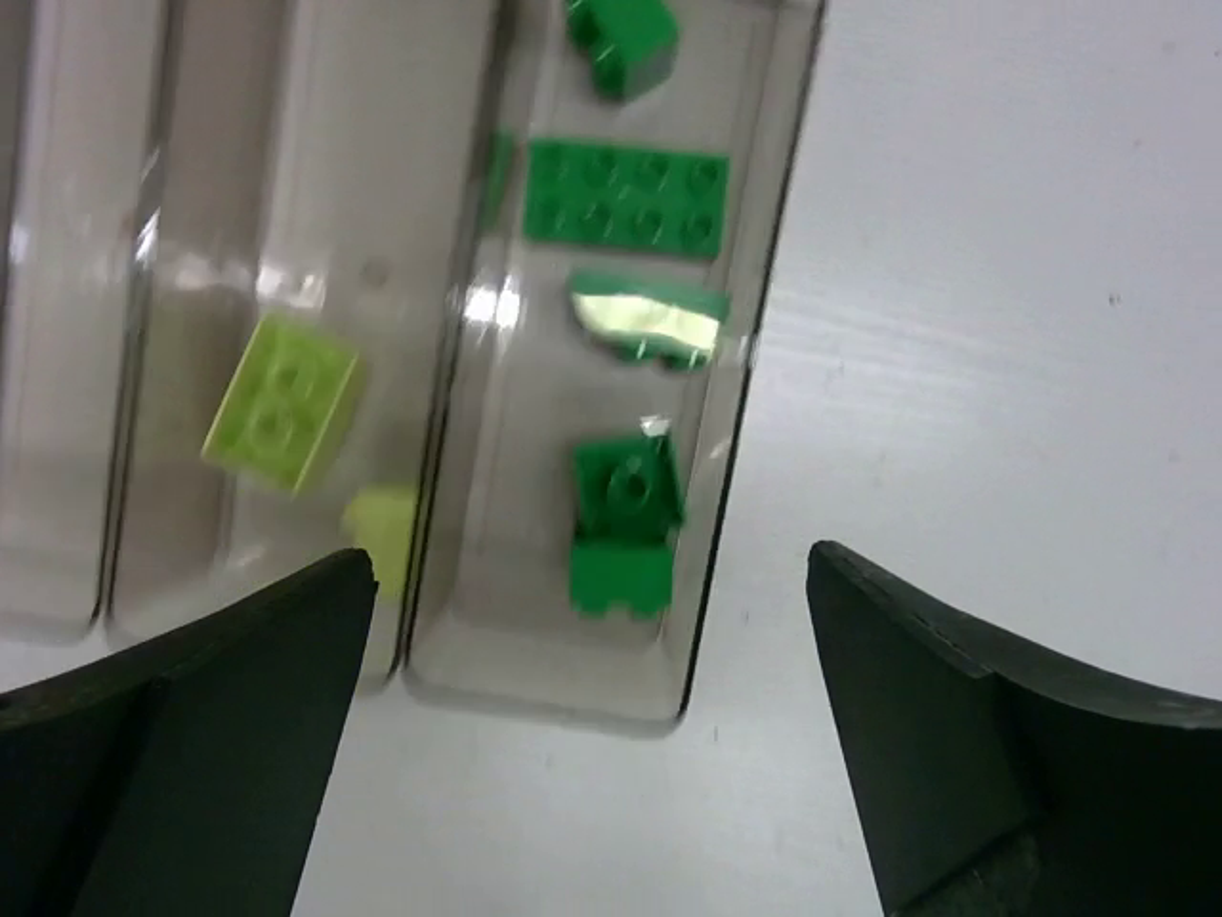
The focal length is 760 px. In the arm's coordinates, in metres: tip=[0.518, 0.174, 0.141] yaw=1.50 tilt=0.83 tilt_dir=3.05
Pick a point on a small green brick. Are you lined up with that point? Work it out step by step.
Small green brick: pixel (631, 495)
Where the gripper would land, going straight down: (595, 513)
Offset right in the image ≈ 0.012 m
Offset up in the image ≈ 0.006 m
Image right, in the arm's axes = (cos(yaw), sin(yaw)) = (cos(1.50), sin(1.50)) = (0.071, 0.997)
Image up, in the arm's axes = (-sin(yaw), cos(yaw)) = (-0.997, 0.071)
Move = offset right × image right + offset up × image up = 0.012 × (0.071, 0.997) + 0.006 × (-0.997, 0.071) = (-0.005, 0.012) m
Goal = tip + move = (0.518, 0.174) + (-0.005, 0.012) = (0.513, 0.186) m
Length of the move = √((-0.005)² + 0.012²) = 0.013 m
Lined up (within 0.02 m)? 0.013 < 0.02, so yes
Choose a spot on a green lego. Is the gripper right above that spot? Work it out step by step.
Green lego: pixel (638, 199)
Where the gripper would land, going straight down: (595, 513)
Offset right in the image ≈ 0.015 m
Offset up in the image ≈ 0.096 m
Image right, in the arm's axes = (cos(yaw), sin(yaw)) = (cos(1.50), sin(1.50)) = (0.071, 0.997)
Image up, in the arm's axes = (-sin(yaw), cos(yaw)) = (-0.997, 0.071)
Move = offset right × image right + offset up × image up = 0.015 × (0.071, 0.997) + 0.096 × (-0.997, 0.071) = (-0.095, 0.022) m
Goal = tip + move = (0.518, 0.174) + (-0.095, 0.022) = (0.423, 0.196) m
Length of the move = √((-0.095)² + 0.022²) = 0.098 m
Lined up (within 0.02 m)? 0.098 ≥ 0.02, so no
